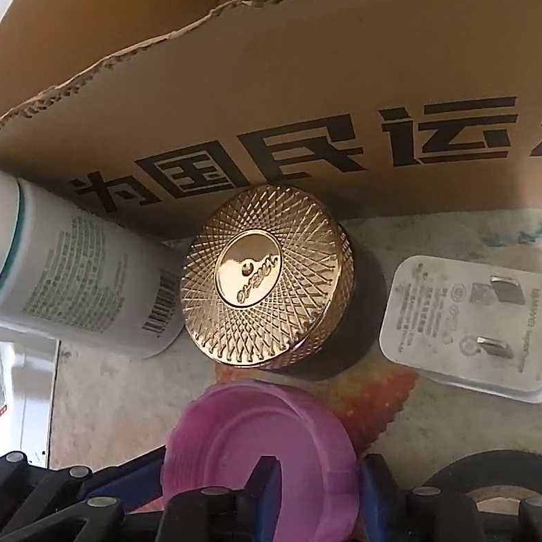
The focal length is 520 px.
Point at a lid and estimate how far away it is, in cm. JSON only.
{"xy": [266, 286], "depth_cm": 14.0}
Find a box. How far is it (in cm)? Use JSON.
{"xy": [518, 38], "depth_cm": 7.5}
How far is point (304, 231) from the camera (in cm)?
13.8
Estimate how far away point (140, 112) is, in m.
0.111
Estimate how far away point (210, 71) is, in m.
0.095
